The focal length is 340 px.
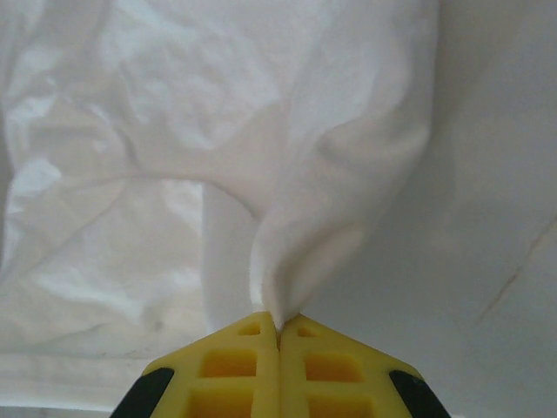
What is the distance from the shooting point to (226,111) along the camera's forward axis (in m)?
0.236

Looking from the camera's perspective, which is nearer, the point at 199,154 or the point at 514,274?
the point at 514,274

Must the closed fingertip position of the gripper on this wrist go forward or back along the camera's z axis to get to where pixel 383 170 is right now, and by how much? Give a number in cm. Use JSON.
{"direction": "forward", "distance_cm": 6.7}

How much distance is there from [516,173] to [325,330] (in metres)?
0.132

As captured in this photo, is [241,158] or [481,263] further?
[241,158]

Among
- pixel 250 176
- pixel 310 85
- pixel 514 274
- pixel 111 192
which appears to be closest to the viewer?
pixel 514 274

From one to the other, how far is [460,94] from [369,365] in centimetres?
15.3

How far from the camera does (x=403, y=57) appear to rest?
0.165m

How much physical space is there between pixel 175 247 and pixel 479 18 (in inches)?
9.19

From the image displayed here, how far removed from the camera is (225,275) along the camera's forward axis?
0.766 feet

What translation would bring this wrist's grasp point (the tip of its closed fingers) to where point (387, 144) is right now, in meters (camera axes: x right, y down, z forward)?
(0.051, -0.065, 0.069)

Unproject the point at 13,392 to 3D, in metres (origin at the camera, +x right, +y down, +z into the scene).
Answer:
(-0.262, 0.182, 0.338)

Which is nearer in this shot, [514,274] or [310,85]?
[514,274]

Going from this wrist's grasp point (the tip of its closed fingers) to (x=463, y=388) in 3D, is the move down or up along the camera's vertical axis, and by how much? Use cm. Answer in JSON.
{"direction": "down", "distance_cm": 5.3}

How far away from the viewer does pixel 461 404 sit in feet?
0.536

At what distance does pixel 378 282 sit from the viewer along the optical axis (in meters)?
0.185

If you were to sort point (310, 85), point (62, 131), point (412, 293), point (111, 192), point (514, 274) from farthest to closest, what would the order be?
point (62, 131), point (111, 192), point (310, 85), point (412, 293), point (514, 274)

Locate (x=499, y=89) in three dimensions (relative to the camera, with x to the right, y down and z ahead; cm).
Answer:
(10.5, -5.6, 16.0)

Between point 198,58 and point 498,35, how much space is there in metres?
0.189

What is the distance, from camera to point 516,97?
156 millimetres

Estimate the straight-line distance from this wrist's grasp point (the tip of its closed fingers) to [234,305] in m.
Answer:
0.141

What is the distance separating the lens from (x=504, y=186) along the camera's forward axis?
15.7cm

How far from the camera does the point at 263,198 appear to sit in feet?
0.721

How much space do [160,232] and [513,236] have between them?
0.746ft

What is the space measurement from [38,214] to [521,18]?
43.7 centimetres

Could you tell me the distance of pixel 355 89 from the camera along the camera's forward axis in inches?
6.76

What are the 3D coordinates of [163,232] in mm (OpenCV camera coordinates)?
(-88, 18, 264)
